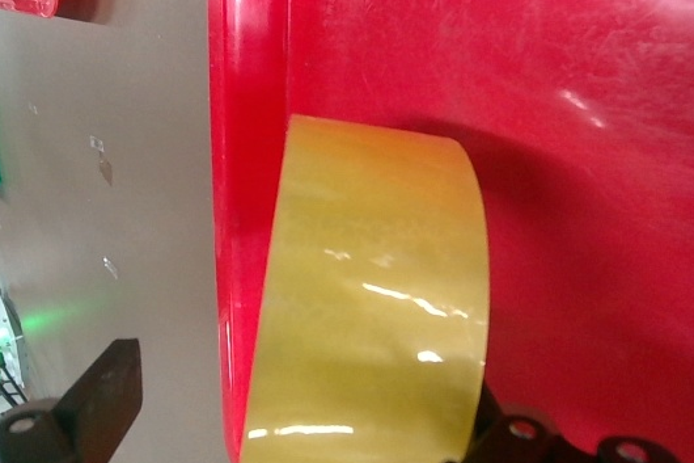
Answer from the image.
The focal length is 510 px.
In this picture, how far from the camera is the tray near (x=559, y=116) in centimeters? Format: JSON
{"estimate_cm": 15.5}
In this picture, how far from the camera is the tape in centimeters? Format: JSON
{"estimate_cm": 11.2}
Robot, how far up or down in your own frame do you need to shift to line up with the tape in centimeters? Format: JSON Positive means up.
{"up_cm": 3.7}
